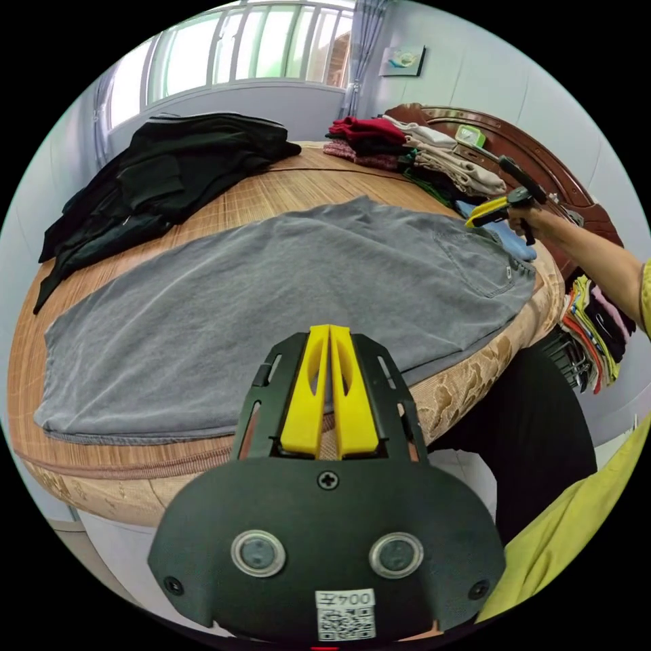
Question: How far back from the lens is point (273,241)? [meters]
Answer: 0.363 metres

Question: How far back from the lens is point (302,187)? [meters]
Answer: 0.612 metres

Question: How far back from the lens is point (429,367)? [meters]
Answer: 0.270 metres

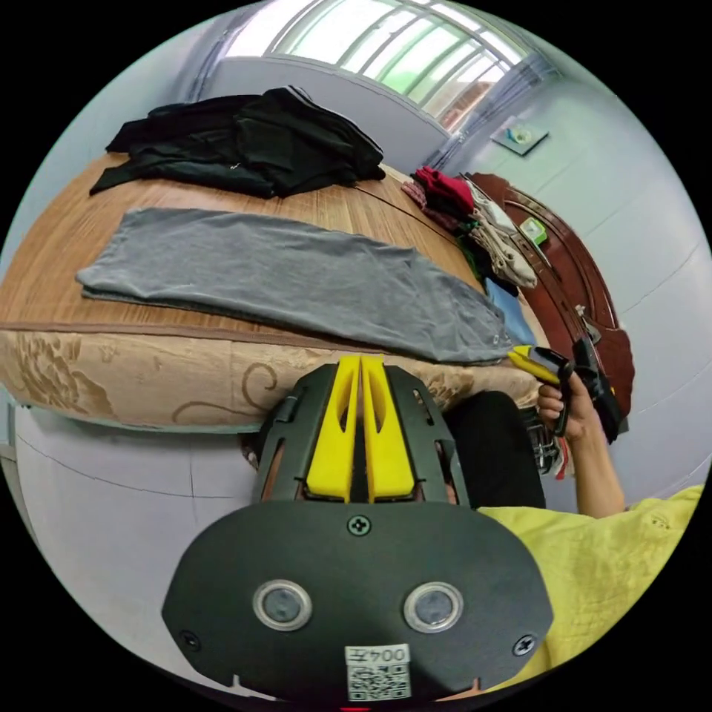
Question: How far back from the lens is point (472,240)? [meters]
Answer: 1.275 metres

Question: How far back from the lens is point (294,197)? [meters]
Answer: 0.634 metres

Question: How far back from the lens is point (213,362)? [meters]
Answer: 0.322 metres

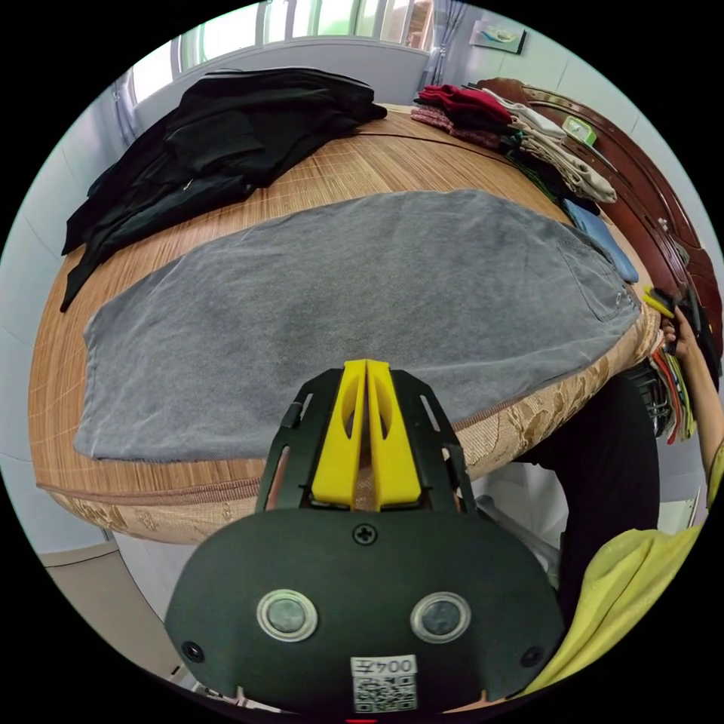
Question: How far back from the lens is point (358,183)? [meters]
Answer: 0.399 metres

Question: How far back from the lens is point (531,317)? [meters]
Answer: 0.295 metres

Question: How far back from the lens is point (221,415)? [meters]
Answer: 0.210 metres

